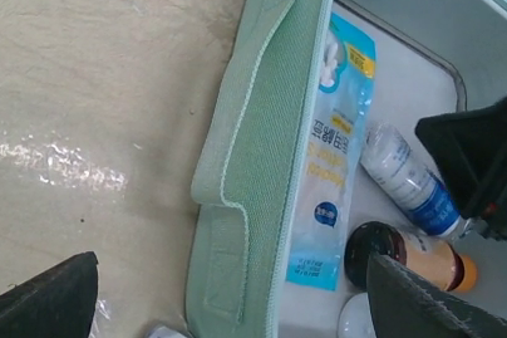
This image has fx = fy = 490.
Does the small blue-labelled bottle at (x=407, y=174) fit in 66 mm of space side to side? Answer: Yes
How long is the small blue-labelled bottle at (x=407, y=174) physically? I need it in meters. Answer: 0.094 m
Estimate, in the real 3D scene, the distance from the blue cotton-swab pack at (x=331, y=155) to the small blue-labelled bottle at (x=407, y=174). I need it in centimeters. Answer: 5.8 cm
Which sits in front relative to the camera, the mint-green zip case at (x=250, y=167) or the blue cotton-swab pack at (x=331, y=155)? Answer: The mint-green zip case
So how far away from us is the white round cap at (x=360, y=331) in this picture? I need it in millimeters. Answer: 305 mm
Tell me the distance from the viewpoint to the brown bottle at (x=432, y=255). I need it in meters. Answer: 0.311 m
